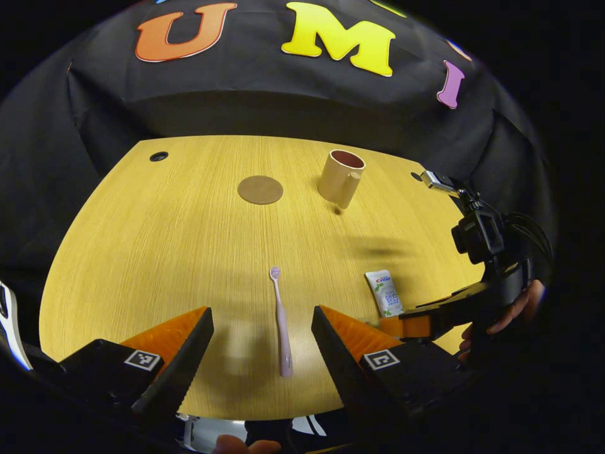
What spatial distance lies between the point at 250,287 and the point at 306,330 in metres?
0.104

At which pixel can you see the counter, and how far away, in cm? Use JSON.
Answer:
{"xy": [167, 239], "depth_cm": 27.7}

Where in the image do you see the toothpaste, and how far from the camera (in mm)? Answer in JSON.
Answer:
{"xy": [384, 293], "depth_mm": 295}

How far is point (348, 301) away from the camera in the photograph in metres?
0.283

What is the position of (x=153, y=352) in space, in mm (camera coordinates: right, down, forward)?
(-72, 74, 62)

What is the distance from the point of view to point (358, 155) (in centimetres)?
63.0

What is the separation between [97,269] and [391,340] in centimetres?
40.3

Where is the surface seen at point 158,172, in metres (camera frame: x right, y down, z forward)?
(-0.341, -0.156, 0.380)

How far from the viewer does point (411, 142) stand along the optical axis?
661mm

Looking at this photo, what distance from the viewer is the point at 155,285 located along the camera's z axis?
222 millimetres

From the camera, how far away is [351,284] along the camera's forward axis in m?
0.305

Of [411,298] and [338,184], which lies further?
[338,184]

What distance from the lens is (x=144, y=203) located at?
0.311 m

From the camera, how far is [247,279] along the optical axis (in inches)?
10.70

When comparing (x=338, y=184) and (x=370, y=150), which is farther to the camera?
(x=370, y=150)

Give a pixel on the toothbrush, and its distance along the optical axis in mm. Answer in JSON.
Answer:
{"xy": [280, 321], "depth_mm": 235}

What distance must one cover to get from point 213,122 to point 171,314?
0.588 m

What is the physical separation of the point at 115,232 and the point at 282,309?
0.335 m

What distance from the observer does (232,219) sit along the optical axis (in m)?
0.337

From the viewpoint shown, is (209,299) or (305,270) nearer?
(209,299)
